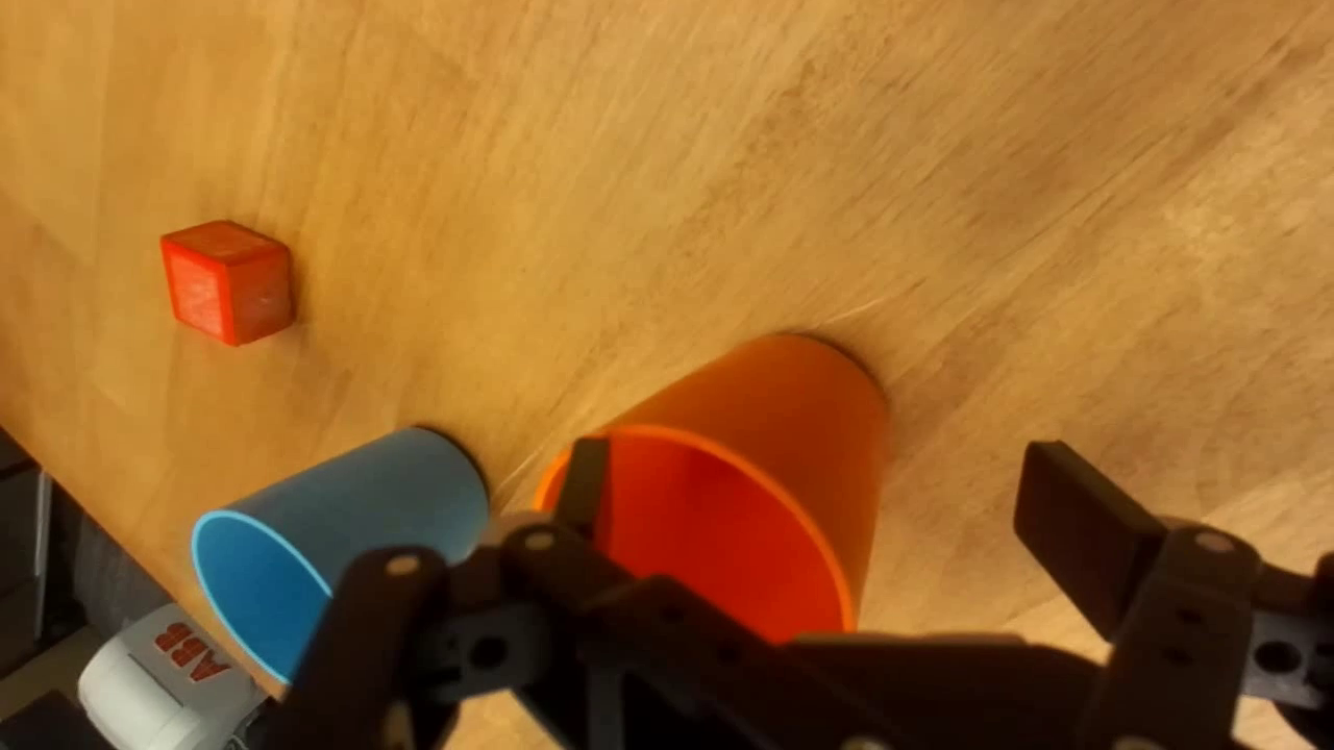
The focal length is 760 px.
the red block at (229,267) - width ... 0.046 m
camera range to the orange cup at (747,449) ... 0.152 m
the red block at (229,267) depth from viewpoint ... 0.285 m
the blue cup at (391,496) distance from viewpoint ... 0.271 m
